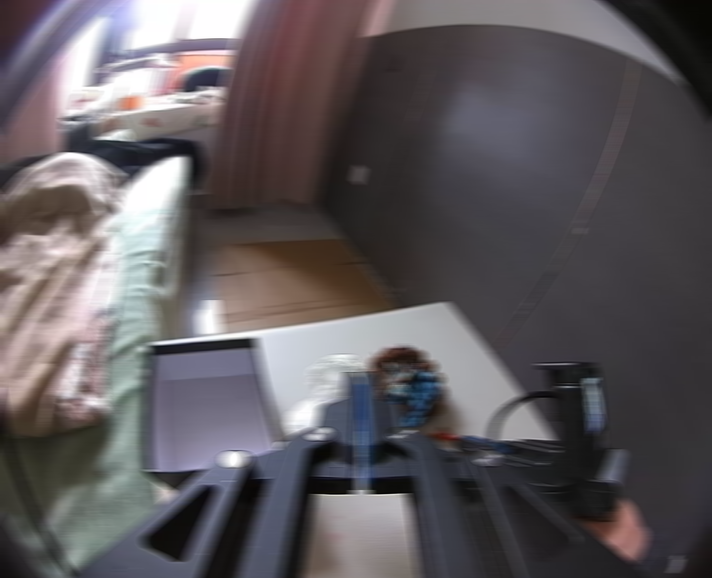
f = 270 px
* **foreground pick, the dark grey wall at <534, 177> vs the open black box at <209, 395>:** the open black box
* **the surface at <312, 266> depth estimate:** 1217mm
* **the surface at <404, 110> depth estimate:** 902mm
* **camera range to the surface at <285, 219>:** 1502mm
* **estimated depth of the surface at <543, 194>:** 540mm
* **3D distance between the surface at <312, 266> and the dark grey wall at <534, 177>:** 961mm
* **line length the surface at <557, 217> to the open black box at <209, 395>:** 770mm
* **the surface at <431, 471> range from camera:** 61mm
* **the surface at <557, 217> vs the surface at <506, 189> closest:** the surface at <557, 217>
